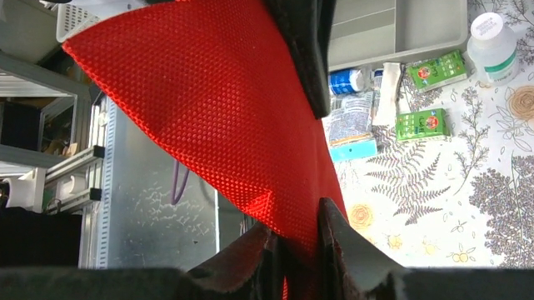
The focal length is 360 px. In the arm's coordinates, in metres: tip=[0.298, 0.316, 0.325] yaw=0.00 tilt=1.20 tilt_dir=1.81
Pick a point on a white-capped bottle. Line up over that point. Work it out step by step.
White-capped bottle: at (494, 38)
Going straight down, the gripper lands at: (455, 237)
Offset right in the image ≈ 0.073 m
Offset up in the image ≈ 0.179 m
Image right, in the arm's axes = (cos(yaw), sin(yaw)) = (cos(0.00), sin(0.00)) = (1.000, 0.000)
Image up, in the arm's axes = (-sin(yaw), cos(yaw)) = (0.000, 1.000)
Move = offset right × image right + offset up × image up = 0.073 × (1.000, 0.000) + 0.179 × (0.000, 1.000) = (0.073, 0.179) m
New position = tip + move = (0.298, 0.316) + (0.073, 0.179) = (0.371, 0.495) m
Length of the move = √(0.073² + 0.179²) = 0.193 m
Lined up before the move (within 0.02 m)? 0.193 ≥ 0.02, so no
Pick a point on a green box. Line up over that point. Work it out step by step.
Green box: at (420, 124)
Going straight down, the gripper lands at: (455, 237)
Offset right in the image ≈ -0.023 m
Offset up in the image ≈ 0.137 m
Image right, in the arm's axes = (cos(yaw), sin(yaw)) = (cos(0.00), sin(0.00)) = (1.000, 0.000)
Image up, in the arm's axes = (-sin(yaw), cos(yaw)) = (0.000, 1.000)
Move = offset right × image right + offset up × image up = -0.023 × (1.000, 0.000) + 0.137 × (0.000, 1.000) = (-0.023, 0.137) m
New position = tip + move = (0.298, 0.316) + (-0.023, 0.137) = (0.275, 0.453) m
Length of the move = √((-0.023)² + 0.137²) = 0.139 m
Lined up before the move (within 0.02 m)? 0.139 ≥ 0.02, so no
